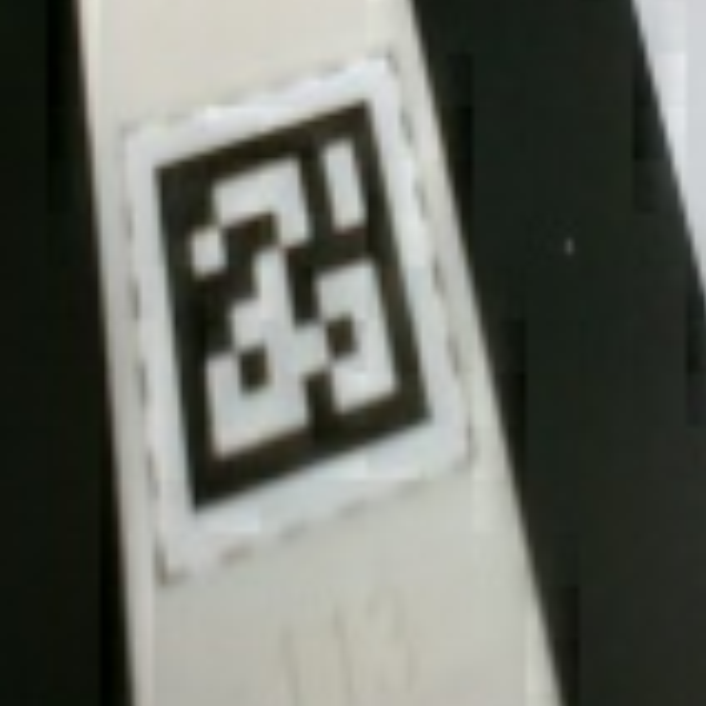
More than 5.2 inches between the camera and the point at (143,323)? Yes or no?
No
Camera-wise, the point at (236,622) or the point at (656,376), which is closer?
The point at (236,622)
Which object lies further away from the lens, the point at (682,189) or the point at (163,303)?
The point at (682,189)
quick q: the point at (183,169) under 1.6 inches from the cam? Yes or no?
No
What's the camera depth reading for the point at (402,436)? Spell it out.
Three inches
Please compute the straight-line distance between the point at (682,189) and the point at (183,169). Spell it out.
Three inches
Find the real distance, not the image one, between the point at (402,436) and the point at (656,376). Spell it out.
Two inches
